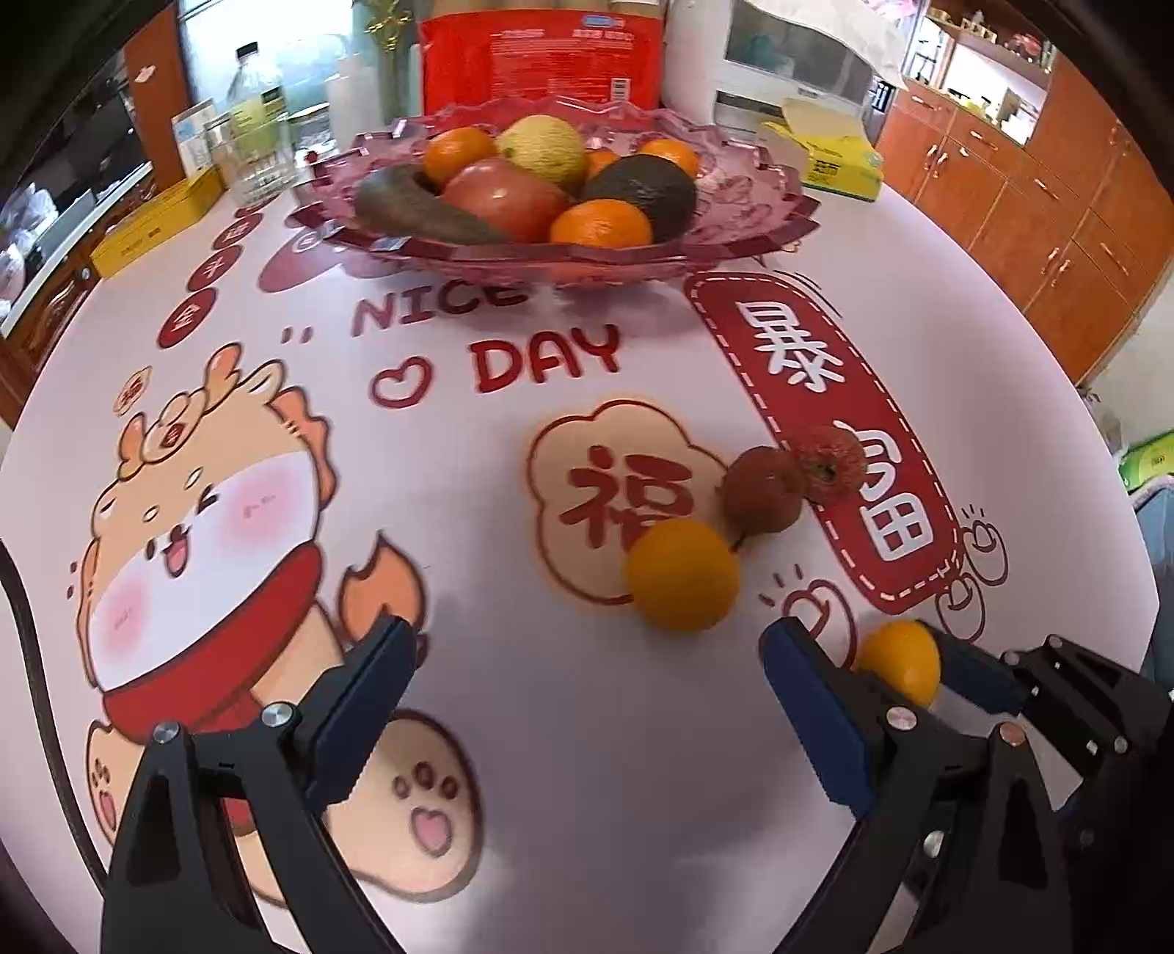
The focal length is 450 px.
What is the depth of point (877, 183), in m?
0.353
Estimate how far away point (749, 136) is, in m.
0.394
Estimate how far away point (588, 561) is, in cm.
15.0
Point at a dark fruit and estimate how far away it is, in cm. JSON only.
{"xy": [829, 455], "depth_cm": 14.9}
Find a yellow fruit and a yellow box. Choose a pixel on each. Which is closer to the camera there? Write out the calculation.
Yellow fruit: at (679, 571), depth ≈ 12.3 cm
Yellow box: at (825, 144), depth ≈ 32.9 cm
Compare the depths: 12.3 < 32.9
Closer: yellow fruit
